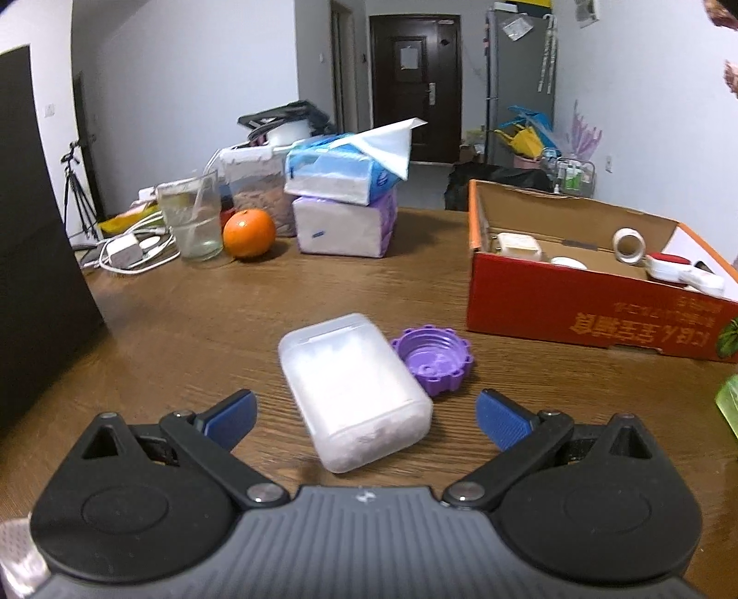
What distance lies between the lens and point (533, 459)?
0.07m

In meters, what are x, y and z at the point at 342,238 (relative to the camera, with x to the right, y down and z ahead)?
(-0.028, -0.075, 0.371)

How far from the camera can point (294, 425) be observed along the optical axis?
7.82 inches

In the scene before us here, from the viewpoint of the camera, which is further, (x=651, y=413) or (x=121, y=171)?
(x=121, y=171)

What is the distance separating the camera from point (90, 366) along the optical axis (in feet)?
0.78

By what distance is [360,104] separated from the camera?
3.57m

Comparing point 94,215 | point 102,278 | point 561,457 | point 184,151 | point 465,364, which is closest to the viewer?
point 561,457

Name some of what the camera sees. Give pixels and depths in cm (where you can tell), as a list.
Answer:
- purple cap (431, 360): 22.3 cm
- frosted plastic case (353, 396): 17.4 cm
- glass (190, 221)

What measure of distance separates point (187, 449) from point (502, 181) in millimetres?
1506

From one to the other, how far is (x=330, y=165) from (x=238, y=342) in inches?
7.69

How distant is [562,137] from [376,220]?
247.9 centimetres

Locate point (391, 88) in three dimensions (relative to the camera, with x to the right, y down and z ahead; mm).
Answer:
(312, -2814, 3788)

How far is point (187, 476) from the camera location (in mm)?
59

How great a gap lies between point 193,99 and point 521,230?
9.782 ft

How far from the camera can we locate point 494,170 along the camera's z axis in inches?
52.72

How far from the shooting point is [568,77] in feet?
5.65

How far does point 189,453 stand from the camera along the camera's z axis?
70mm

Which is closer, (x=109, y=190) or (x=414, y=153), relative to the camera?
(x=109, y=190)
